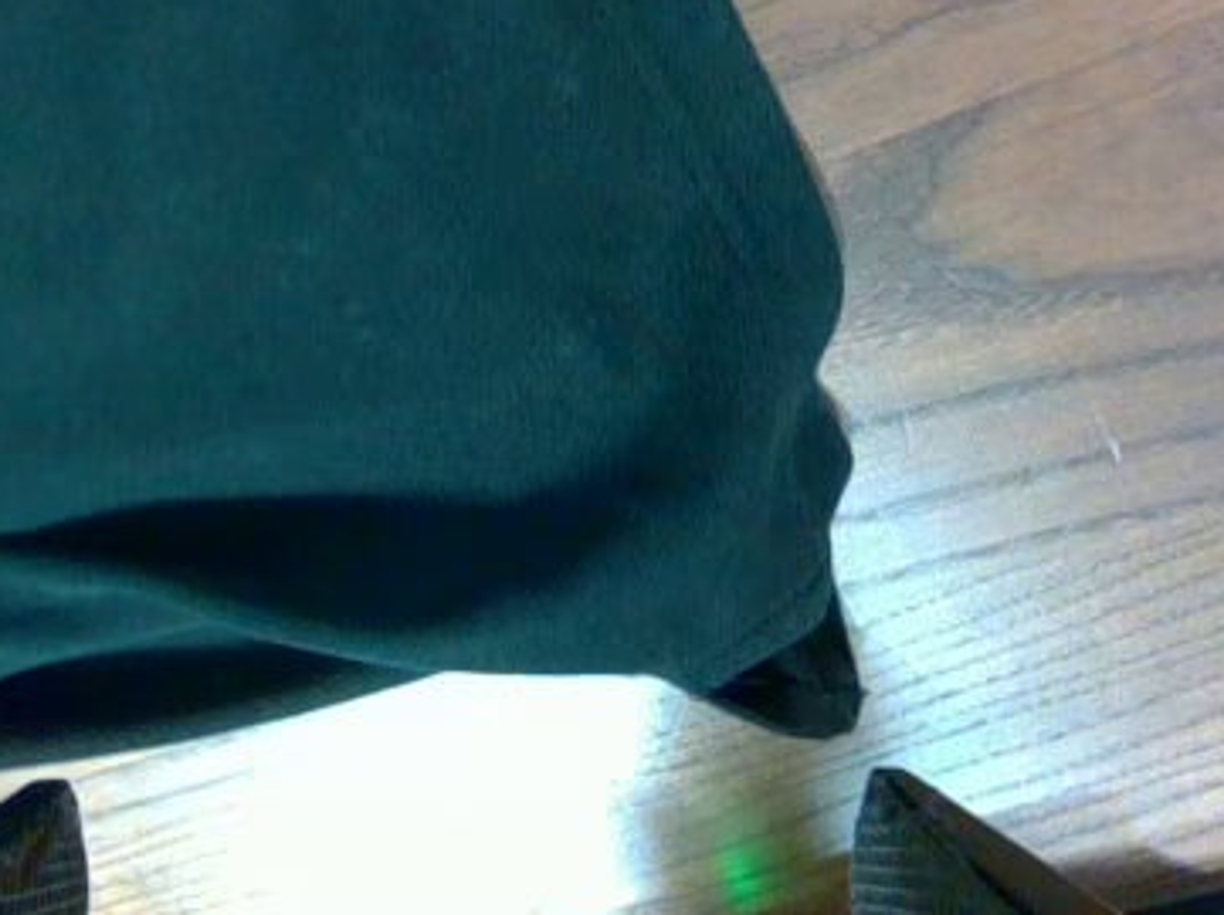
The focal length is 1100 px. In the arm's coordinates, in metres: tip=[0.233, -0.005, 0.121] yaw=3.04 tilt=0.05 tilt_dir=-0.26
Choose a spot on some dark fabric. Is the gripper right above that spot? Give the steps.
Dark fabric: at (113, 282)
Where the gripper would land: (497, 389)
Offset right in the picture ~ -0.069 m
Offset up in the picture ~ 0.020 m
Picture right, in the arm's axes = (cos(yaw), sin(yaw)) = (cos(3.04), sin(3.04)) = (-0.995, 0.101)
Picture up, in the arm's axes = (-sin(yaw), cos(yaw)) = (-0.101, -0.995)
Move = offset right * picture right + offset up * picture up = -0.069 * (-0.995, 0.101) + 0.020 * (-0.101, -0.995) = (0.067, -0.027) m
Goal = tip + move = (0.233, -0.005) + (0.067, -0.027) = (0.300, -0.032) m
Distance to move = sqrt(0.067**2 + (-0.027)**2) = 0.072 m
Lined up (within 0.02 m)? 0.072 >= 0.02, so no
